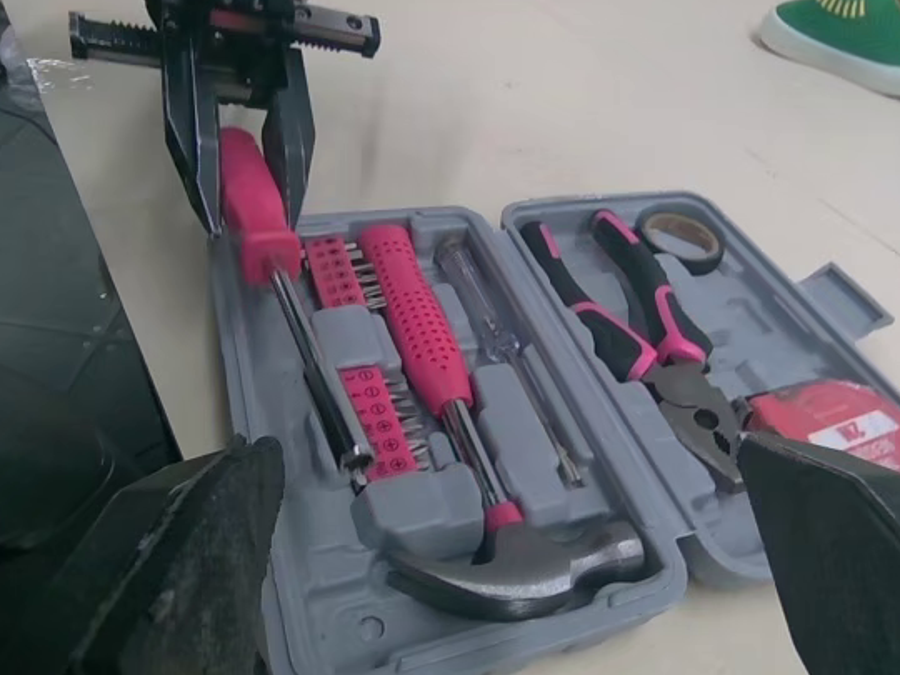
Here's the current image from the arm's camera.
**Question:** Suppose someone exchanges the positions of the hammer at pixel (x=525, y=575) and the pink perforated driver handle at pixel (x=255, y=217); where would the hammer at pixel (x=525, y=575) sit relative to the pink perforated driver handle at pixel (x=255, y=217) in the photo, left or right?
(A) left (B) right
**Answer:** A

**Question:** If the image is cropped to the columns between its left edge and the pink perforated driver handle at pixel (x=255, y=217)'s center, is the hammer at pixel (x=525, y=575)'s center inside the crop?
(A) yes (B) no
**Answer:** B

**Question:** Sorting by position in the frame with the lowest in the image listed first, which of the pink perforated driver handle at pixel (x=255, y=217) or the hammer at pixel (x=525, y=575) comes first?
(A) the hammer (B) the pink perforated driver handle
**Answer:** A

